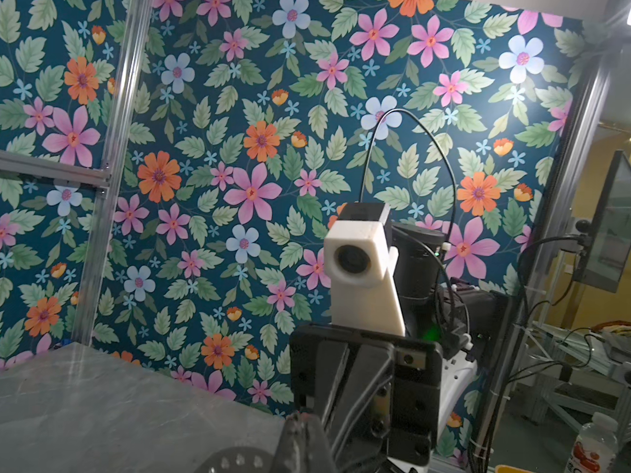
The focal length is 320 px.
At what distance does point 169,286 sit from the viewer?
822 mm

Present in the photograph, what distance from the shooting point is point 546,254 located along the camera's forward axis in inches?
26.50

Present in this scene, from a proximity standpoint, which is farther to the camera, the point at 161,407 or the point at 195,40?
the point at 195,40

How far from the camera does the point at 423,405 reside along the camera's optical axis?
203 millimetres

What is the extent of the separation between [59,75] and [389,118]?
2.270 ft

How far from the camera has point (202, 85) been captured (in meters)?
0.797

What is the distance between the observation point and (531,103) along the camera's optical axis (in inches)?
27.76

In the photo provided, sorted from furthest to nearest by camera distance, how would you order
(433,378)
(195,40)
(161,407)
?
(195,40) > (161,407) > (433,378)

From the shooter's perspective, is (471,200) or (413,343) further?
(471,200)

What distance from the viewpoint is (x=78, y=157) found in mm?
735

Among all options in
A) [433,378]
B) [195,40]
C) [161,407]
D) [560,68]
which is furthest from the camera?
[195,40]

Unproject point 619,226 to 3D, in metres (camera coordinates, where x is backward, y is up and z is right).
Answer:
(-0.612, 0.016, 0.557)

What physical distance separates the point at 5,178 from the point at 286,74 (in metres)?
0.596

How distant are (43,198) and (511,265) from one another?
1019 millimetres

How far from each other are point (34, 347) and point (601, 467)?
127.5cm

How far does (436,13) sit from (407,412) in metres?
0.781

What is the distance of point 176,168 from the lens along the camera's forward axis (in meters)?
0.812

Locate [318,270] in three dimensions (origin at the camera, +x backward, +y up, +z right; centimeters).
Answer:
(-77.7, -7.9, 0.3)

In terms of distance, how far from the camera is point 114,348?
0.838 meters

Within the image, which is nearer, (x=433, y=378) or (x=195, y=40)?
(x=433, y=378)

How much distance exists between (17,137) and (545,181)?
1057 millimetres

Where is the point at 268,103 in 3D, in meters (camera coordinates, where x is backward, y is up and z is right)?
(-0.776, 0.293, -0.115)

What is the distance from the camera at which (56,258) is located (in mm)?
732
